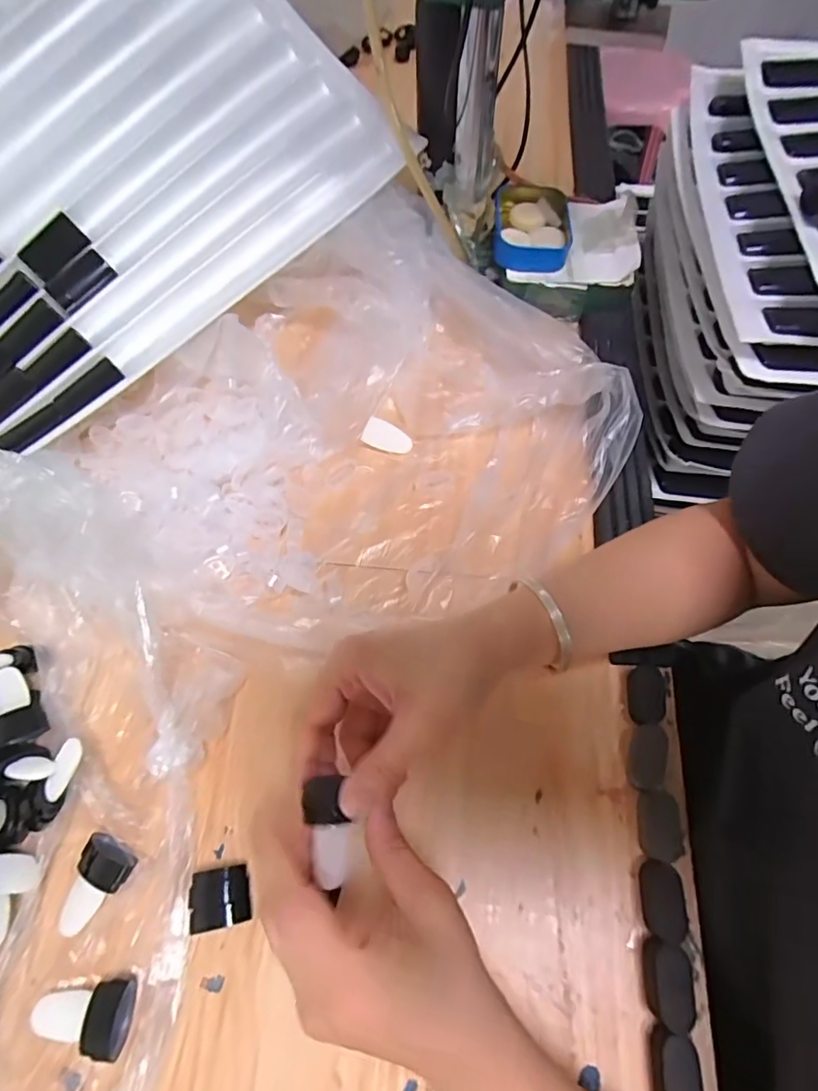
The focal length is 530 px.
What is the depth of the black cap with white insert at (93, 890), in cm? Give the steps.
Edge pixels: (119, 841), (61, 935)
Physical span ≈ 6.4 cm
Span in pixels = sqrt((119 - 61)^2 + (935 - 841)^2) = 110 px
Depth = focal length * physical span / span in pixels = 530 * 6.4 / 110 = 30.8 cm
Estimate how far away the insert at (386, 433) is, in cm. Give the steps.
Edge pixels: (363, 428), (411, 448)
Physical span ≈ 4.5 cm
Span in pixels = sqrt((411 - 363)^2 + (448 - 428)^2) = 52 px
Depth = focal length * physical span / span in pixels = 530 * 4.5 / 52 = 45.9 cm
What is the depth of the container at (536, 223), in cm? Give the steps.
Edge pixels: (532, 184), (532, 273)
Physical span ≈ 8.3 cm
Span in pixels = 273 - 184 = 89 px
Depth = focal length * physical span / span in pixels = 530 * 8.3 / 89 = 49.4 cm
